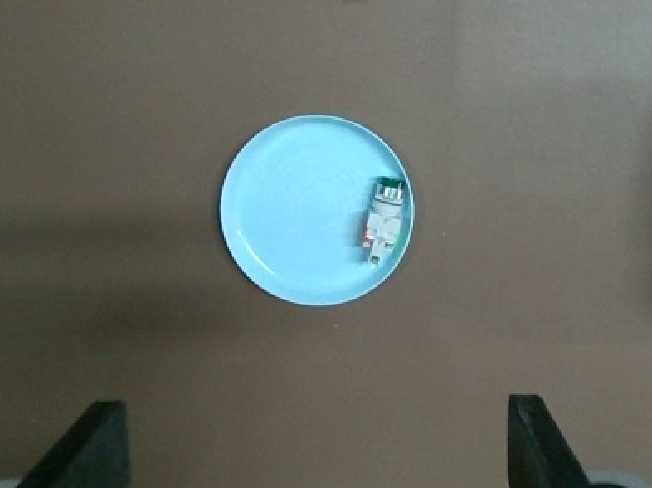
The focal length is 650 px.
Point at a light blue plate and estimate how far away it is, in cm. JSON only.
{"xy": [299, 183], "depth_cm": 61.9}
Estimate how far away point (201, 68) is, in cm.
61.1
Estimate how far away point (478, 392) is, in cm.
64.1
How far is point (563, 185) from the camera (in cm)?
61.7
